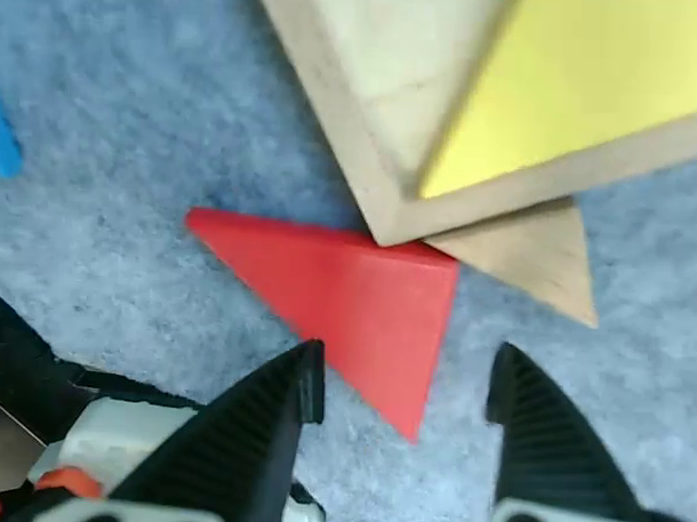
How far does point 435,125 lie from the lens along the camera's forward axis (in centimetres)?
11.3

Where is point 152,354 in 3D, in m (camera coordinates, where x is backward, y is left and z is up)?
(-0.170, 0.064, -0.031)

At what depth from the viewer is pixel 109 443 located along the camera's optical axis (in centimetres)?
17.1

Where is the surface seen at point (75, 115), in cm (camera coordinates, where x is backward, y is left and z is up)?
(-12.7, 6.6, 3.5)

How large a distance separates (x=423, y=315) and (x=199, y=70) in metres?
0.080

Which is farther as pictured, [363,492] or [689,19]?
[363,492]

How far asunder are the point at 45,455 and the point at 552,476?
0.191m

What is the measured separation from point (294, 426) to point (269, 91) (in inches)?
2.90

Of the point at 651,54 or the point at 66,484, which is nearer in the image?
the point at 651,54

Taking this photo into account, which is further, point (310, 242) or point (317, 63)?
point (310, 242)

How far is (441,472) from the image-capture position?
18.2 centimetres

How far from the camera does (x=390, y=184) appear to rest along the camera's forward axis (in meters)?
0.117

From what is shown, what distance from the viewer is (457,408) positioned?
16.3cm

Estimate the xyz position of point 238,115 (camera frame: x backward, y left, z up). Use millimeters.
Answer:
(-121, 26, 34)

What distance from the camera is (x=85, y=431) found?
0.174m

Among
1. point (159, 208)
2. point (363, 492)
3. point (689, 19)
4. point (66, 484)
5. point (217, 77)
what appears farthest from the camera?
point (363, 492)

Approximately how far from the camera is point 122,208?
140 millimetres

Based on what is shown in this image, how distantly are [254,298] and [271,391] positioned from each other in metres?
0.050

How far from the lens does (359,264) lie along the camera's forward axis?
12.9 centimetres

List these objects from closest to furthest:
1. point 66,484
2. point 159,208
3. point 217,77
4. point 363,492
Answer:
1. point 217,77
2. point 159,208
3. point 66,484
4. point 363,492

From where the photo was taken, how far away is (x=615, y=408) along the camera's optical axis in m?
0.154
